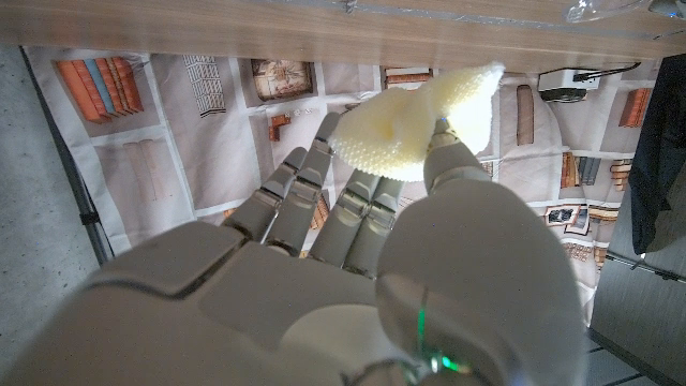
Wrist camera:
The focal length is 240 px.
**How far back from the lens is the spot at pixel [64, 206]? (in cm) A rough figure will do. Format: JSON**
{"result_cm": 55}

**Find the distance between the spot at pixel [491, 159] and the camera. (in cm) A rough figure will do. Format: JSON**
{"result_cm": 72}

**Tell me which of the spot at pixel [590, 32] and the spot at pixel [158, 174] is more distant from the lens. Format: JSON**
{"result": "spot at pixel [158, 174]"}

